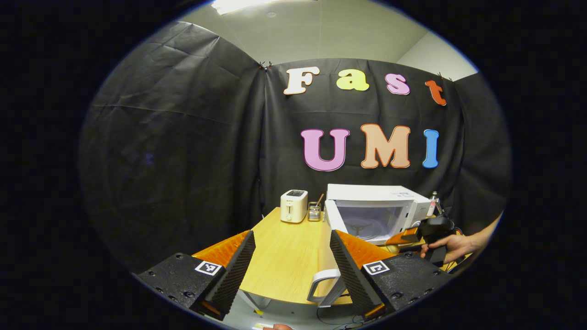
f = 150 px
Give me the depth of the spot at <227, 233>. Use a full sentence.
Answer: The image puts the spot at <227, 233> at a depth of 66.1 cm.
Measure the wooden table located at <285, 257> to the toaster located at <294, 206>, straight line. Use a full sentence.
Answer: Taking depth into account, the wooden table located at <285, 257> and the toaster located at <294, 206> are 30.4 cm apart.
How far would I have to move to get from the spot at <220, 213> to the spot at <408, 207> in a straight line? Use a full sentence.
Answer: Measured point to point, the spot at <220, 213> and the spot at <408, 207> are 82.1 cm apart.
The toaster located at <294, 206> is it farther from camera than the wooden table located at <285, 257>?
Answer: Yes.
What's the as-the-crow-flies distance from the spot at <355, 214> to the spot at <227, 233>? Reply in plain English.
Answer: Straight-line distance, the spot at <355, 214> to the spot at <227, 233>: 66.3 cm.
